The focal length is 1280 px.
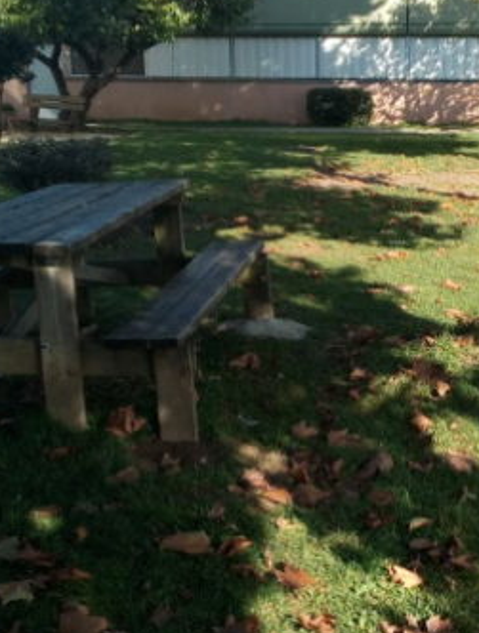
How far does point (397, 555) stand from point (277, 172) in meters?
13.2

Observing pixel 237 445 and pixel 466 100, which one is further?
pixel 466 100

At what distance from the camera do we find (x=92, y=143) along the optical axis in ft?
45.6

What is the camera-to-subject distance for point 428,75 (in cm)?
3770

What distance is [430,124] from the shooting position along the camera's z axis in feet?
119

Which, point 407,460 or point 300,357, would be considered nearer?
point 407,460

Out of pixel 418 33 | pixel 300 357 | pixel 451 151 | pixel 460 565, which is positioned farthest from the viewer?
pixel 418 33

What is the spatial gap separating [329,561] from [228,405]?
1.50 metres

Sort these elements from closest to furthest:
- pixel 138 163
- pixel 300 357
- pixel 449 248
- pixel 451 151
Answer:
pixel 300 357 < pixel 449 248 < pixel 138 163 < pixel 451 151

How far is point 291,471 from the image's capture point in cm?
567

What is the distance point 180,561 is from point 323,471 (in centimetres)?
114

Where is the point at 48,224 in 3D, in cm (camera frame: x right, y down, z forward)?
(-89, -43, 607)

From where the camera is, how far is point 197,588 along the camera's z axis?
4633 mm

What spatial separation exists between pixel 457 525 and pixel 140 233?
6.69 metres

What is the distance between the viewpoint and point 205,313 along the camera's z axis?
595cm

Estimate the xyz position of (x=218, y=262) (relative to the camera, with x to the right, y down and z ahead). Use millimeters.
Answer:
(-117, -308, 7317)

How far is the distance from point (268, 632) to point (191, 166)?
1422 centimetres

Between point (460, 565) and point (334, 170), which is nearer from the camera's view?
point (460, 565)

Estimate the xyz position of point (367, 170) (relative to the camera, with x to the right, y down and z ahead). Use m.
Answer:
(1.88, -2.14, 18.87)

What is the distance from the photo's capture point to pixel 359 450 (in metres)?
5.97

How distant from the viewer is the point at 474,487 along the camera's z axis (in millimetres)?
5711

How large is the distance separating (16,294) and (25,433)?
3551 mm

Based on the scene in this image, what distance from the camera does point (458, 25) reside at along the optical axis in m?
37.4
